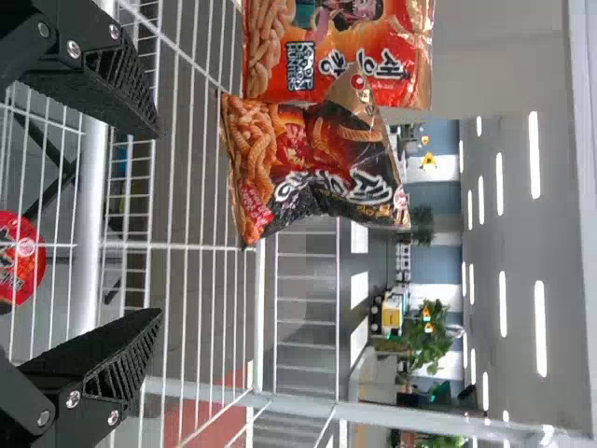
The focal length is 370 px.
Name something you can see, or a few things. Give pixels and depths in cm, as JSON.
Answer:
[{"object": "black-and-orange bag", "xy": [313, 168], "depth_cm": 35.9}]

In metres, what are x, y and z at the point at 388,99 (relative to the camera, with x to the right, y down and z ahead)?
(0.095, -0.137, 0.408)

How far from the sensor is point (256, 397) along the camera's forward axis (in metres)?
0.419

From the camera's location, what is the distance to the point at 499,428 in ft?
1.189

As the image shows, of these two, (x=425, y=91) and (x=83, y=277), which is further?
(x=425, y=91)

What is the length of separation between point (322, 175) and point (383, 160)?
0.062 meters

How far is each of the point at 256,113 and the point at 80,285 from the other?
0.231 m

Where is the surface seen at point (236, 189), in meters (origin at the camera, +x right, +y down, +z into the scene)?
(-0.068, -0.034, 0.379)

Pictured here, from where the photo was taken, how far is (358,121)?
0.333 m

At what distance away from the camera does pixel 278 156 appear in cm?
35.8

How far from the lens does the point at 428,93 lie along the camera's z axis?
41.3 cm

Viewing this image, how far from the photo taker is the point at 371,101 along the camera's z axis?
334 mm

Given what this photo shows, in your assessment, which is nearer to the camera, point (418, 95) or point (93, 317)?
point (93, 317)

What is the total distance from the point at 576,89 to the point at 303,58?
0.923ft

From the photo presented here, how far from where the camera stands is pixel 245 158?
14.07 inches

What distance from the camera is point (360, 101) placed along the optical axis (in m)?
0.333

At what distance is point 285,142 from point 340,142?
0.187ft

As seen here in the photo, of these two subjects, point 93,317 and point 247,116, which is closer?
point 93,317
